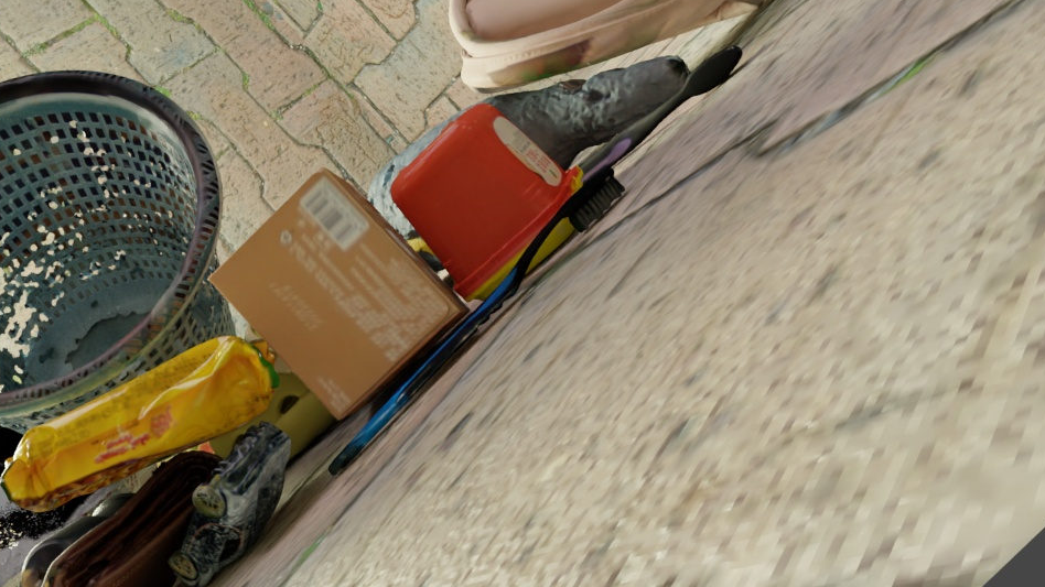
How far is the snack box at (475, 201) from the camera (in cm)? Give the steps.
Opposite edges: (571, 168), (463, 298)
Actual size ≈ 8.8 cm
Size in pixels = √((571 - 463)² + (298 - 168)²) = 169 px
Focal length ≈ 1010 px
Depth = focal length × actual size / size in pixels = 1010 × 8.8 / 169 = 52.6 cm
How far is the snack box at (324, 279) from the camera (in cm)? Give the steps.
Opposite edges: (267, 218), (405, 363)
Actual size ≈ 10.0 cm
Size in pixels = √((405 - 267)² + (363 - 218)²) = 200 px
Depth = focal length × actual size / size in pixels = 1010 × 10.0 / 200 = 50.5 cm
